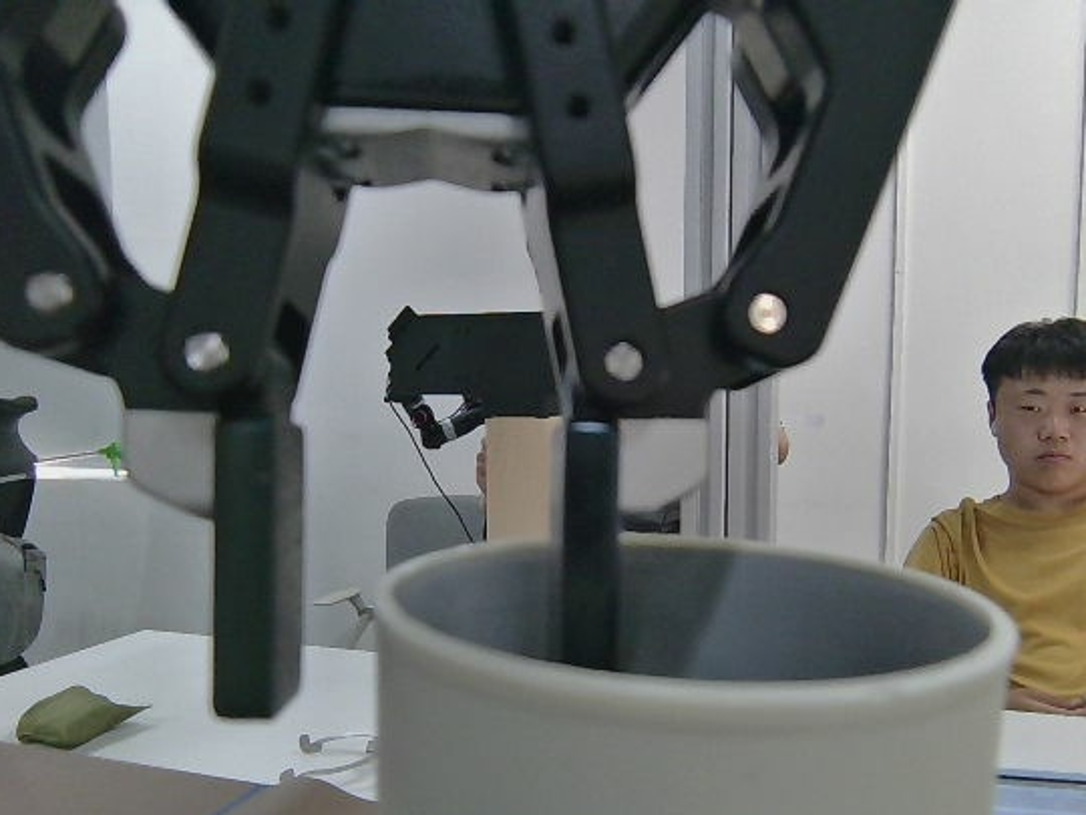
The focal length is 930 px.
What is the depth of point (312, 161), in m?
0.130
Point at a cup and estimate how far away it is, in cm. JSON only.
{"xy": [761, 793], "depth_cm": 9.0}
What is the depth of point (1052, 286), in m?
2.288
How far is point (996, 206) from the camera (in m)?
2.305
